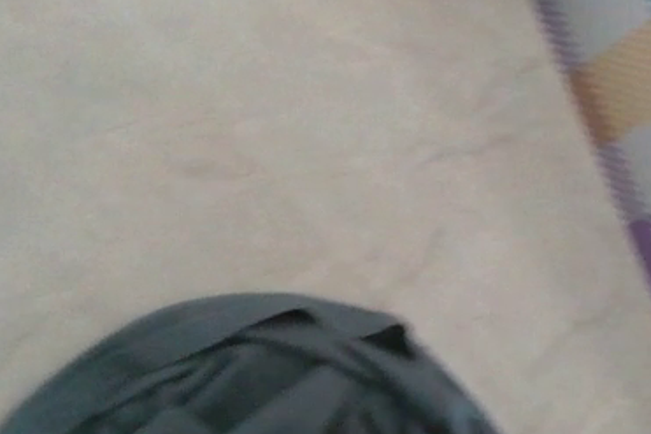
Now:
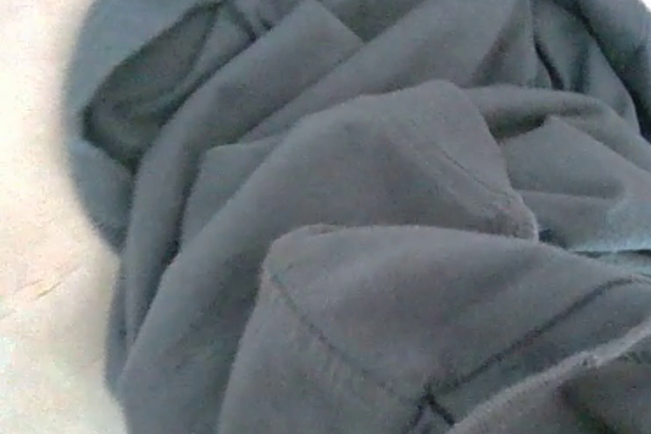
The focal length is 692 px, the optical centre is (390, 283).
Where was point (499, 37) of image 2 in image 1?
[332, 419]
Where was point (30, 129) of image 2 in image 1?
out of view
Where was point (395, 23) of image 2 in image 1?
[245, 419]
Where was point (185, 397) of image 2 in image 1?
out of view
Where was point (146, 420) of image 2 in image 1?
out of view
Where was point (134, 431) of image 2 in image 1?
out of view
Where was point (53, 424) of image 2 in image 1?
out of view
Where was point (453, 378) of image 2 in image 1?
out of view
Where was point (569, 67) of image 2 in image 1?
out of view
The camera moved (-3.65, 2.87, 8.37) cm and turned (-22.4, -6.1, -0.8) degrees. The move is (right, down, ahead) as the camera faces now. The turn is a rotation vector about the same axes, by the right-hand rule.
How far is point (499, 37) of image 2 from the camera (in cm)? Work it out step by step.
Same point in image 1: (332, 419)
Lens distortion: small
Without the rotation = (332, 419) rotated by (22.4, 6.1, 0.8) degrees = (407, 144)
Parallax in y = 144 - 37 = 107 px
Pixels from centre = 144 - 283 = -139 px
Depth = (focal length * move down - pixels from centre * move ahead) / parallax = (692 * 2.87 - (-139) * 8.37) / 107 = (1986.04 - (-1163.43)) / 107 = 3149.47 / 107 = 29.4 cm
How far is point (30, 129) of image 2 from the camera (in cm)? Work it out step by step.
Same point in image 1: out of view, so can't triangulate
Estimated depth ~ 21.5 cm
